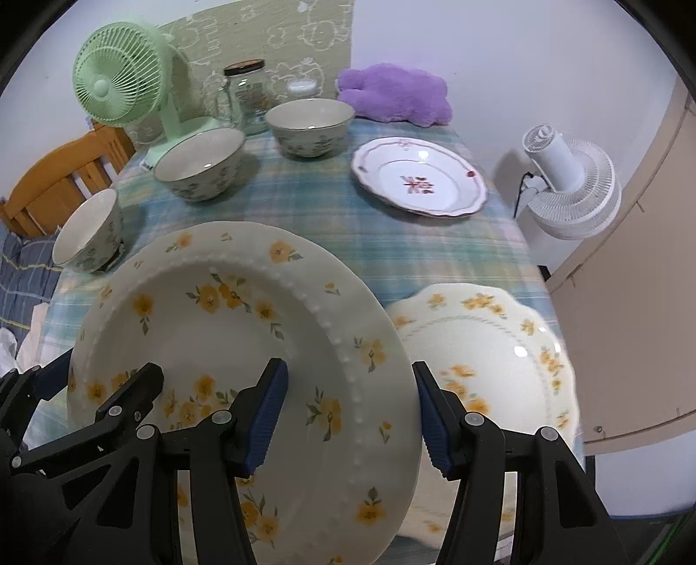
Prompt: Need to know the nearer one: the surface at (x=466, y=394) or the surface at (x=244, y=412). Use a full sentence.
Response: Out of the surface at (x=466, y=394) and the surface at (x=244, y=412), closest to the camera is the surface at (x=244, y=412).

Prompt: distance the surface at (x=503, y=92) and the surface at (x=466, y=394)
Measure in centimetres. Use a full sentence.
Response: The Euclidean distance from the surface at (x=503, y=92) to the surface at (x=466, y=394) measures 66.5 centimetres.

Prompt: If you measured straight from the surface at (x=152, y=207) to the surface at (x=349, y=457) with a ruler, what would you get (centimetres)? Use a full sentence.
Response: In the real scene, the surface at (x=152, y=207) and the surface at (x=349, y=457) are separated by 41.4 centimetres, point to point.

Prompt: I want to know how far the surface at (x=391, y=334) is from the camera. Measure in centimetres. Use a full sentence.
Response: In camera coordinates, the surface at (x=391, y=334) has a depth of 10.7 centimetres.

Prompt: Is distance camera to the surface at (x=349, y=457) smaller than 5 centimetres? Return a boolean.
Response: False

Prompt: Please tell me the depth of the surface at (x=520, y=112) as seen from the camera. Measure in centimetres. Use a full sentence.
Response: The depth of the surface at (x=520, y=112) is 44.9 centimetres.

